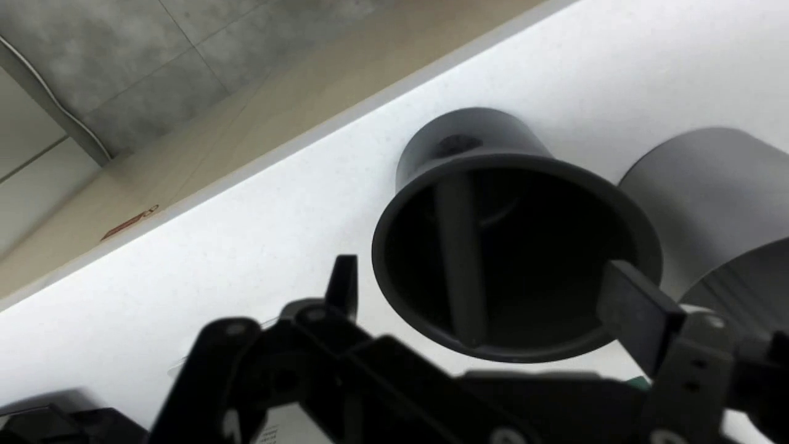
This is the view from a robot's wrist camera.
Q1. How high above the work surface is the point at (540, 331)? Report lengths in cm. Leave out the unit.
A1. 13.3

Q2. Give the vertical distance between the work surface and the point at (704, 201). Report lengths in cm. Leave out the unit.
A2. 8.6

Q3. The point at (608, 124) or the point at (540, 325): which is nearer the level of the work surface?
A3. point at (608, 124)

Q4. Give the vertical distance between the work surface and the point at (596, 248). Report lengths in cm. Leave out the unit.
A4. 11.6

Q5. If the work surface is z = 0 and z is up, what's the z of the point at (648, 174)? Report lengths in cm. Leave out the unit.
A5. 2.1

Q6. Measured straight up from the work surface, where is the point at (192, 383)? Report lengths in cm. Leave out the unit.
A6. 31.3

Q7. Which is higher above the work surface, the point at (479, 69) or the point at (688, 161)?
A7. point at (688, 161)

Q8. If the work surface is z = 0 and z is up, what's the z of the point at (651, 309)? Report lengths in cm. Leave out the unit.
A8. 27.9

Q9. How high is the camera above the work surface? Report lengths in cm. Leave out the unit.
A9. 37.1

